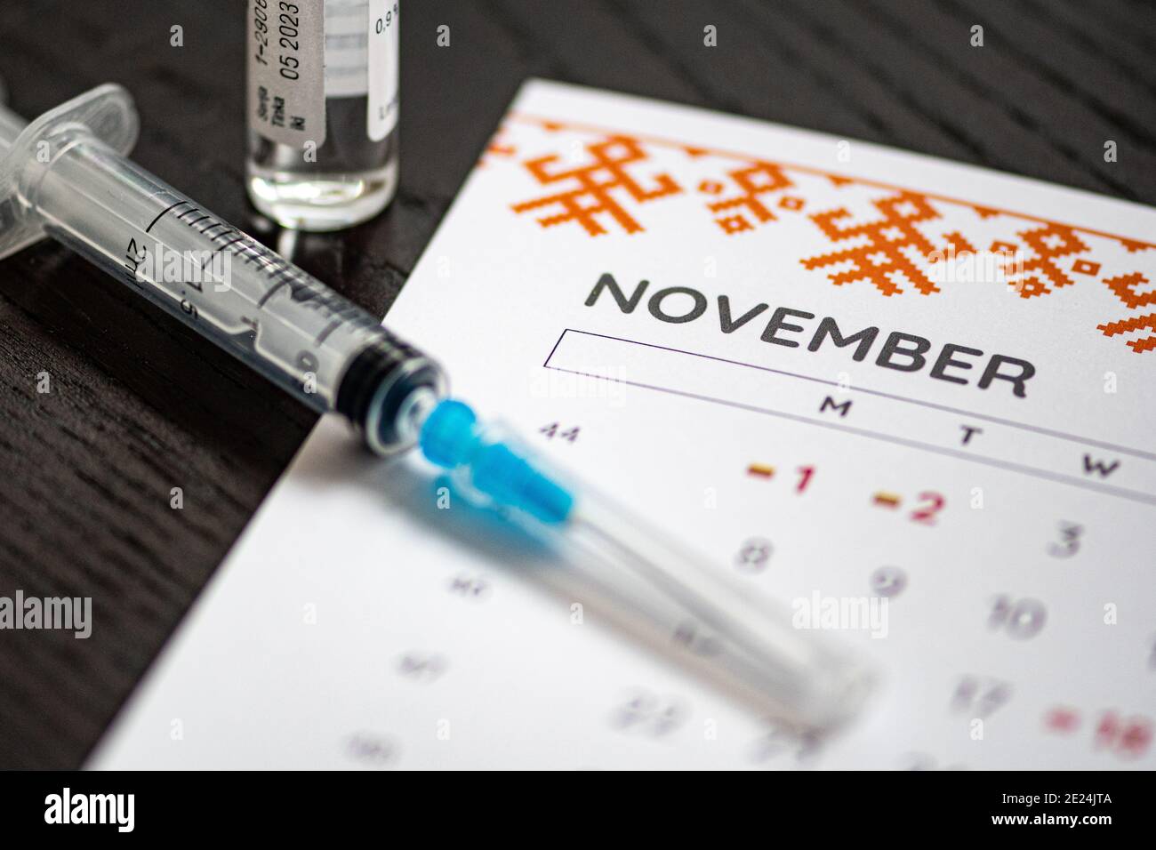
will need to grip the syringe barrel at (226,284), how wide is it Around 1.0 cm across.
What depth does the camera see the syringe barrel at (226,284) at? Its depth is about 19.0 cm.
